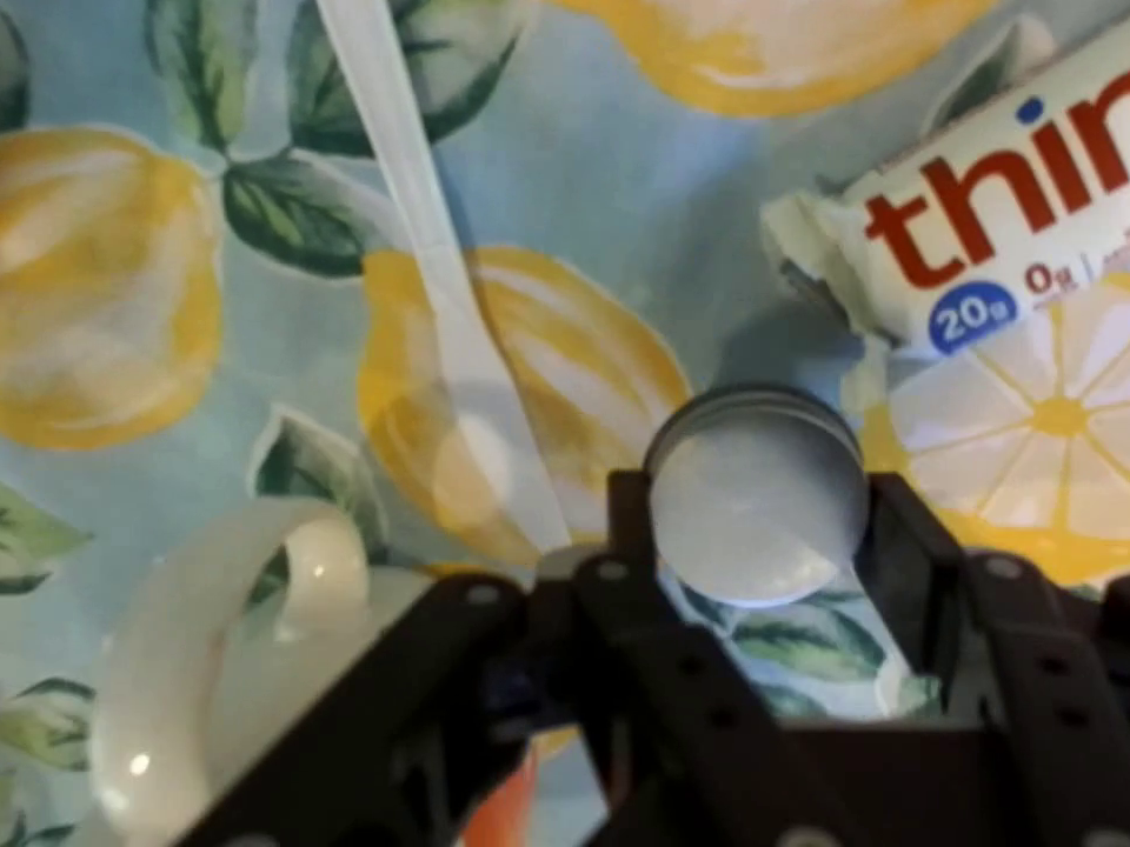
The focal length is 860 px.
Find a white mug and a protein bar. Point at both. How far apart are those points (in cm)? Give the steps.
White mug: at (166, 706), depth ≈ 12.5 cm
Protein bar: at (1095, 177), depth ≈ 14.1 cm
Gap in the image plane ≈ 16.5 cm
Depth gap = 14.1 − 12.5 = 1.6 cm
Straight-line distance = √(gap in the image plane² + depth gap²) = √(16.5² + 1.6²) = 16.6 cm
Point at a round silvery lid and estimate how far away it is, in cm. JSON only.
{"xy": [759, 507], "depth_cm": 16.4}
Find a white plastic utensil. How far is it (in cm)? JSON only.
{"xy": [447, 282], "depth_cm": 17.9}
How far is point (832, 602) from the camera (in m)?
0.204
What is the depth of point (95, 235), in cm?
18.1
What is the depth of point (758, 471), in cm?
16.1
